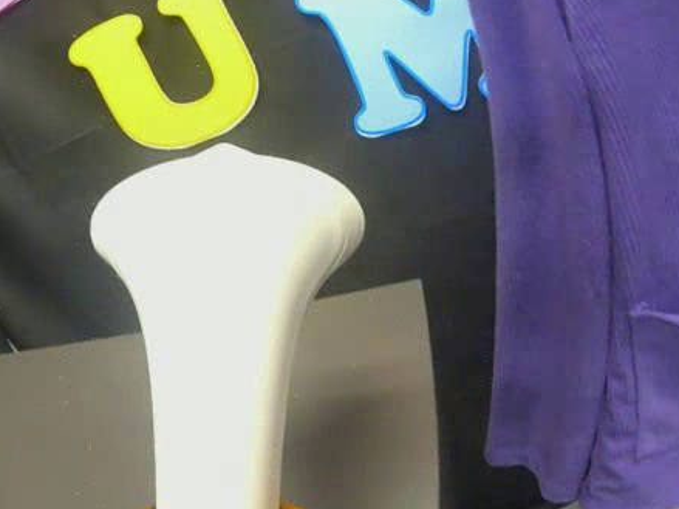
Let me know how far beyond the garment steamer at (x=220, y=341) the spot at (x=387, y=361) sits along the viewing direction. (in centimeters) Leave out the unit. -> 17.8
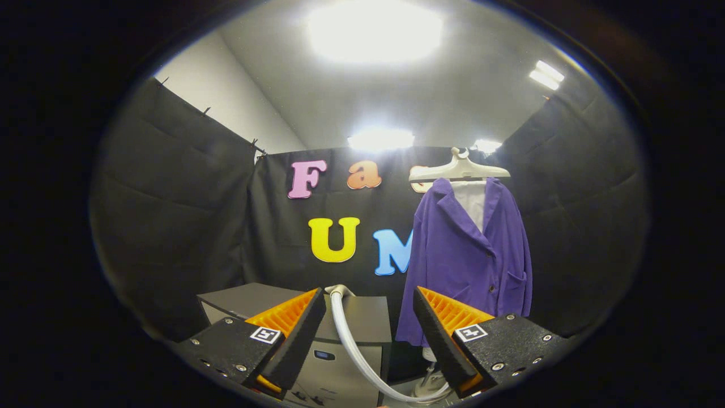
Let me know how far beyond the pale hose at (x=354, y=345) the purple jacket at (x=470, y=255) sits along the viewing direction. (in centimeters) Leave out the unit. -> 17.2
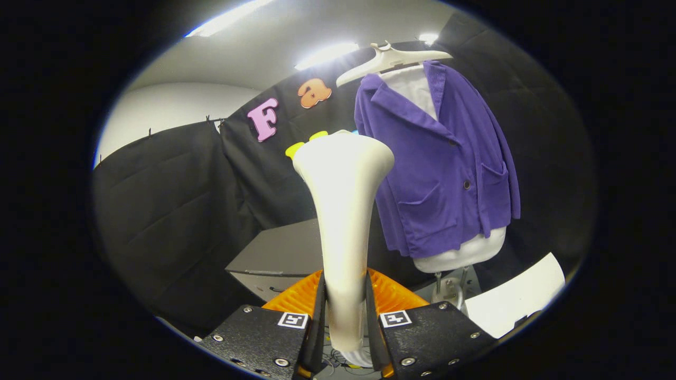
Let me know how far beyond the purple corduroy jacket at (x=443, y=174) the spot at (x=274, y=192) sits along the viewing direction. (in centimeters) Leave out the unit. -> 73.6
